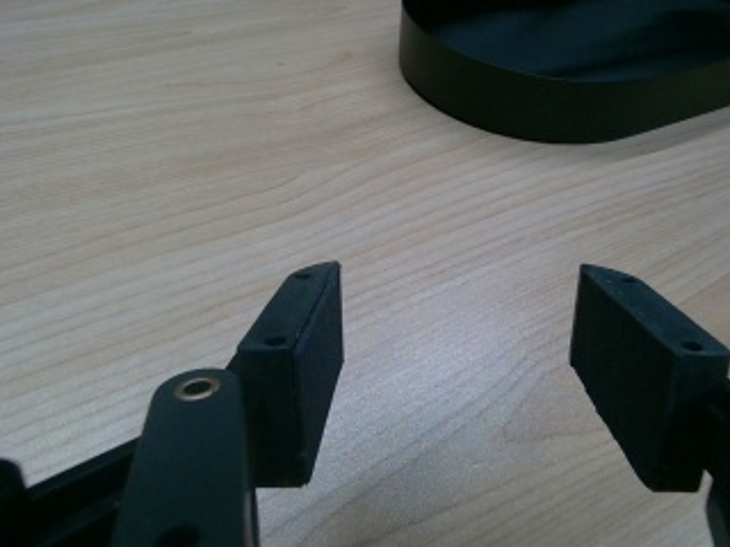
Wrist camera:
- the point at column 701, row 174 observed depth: 8.1 in
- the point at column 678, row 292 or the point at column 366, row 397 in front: the point at column 366, row 397
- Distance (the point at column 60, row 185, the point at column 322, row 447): 6.0 in
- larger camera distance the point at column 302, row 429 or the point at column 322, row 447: the point at column 322, row 447
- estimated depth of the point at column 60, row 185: 8.0 in
